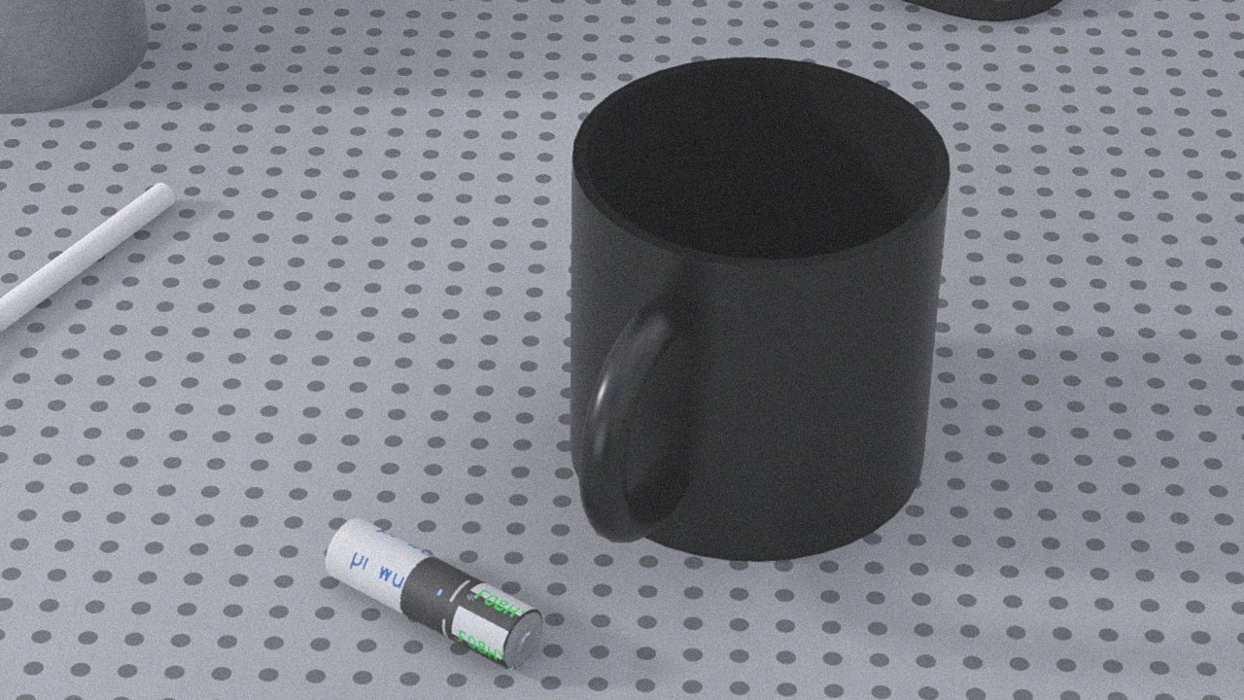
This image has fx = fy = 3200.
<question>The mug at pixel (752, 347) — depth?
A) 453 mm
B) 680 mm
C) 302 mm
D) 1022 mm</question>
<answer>B)</answer>
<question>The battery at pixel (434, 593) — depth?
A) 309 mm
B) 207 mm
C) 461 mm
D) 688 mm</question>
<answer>D)</answer>
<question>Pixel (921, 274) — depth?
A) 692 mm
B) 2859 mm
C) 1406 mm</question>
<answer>A)</answer>
